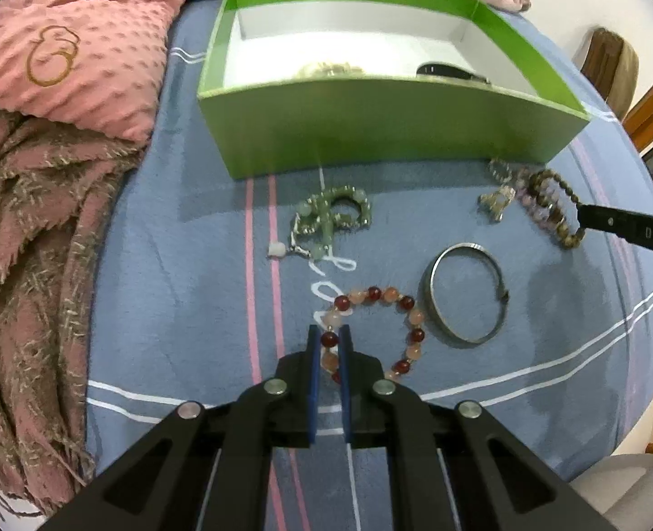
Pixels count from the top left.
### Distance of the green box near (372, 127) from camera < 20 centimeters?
yes

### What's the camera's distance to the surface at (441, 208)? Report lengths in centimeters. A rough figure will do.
17 centimeters

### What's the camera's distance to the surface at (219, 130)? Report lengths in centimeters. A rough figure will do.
12 centimeters

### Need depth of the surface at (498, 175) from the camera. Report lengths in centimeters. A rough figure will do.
18 centimeters

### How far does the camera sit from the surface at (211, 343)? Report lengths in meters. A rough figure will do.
0.14 meters

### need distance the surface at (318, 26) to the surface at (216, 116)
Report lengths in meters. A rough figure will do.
0.22 meters

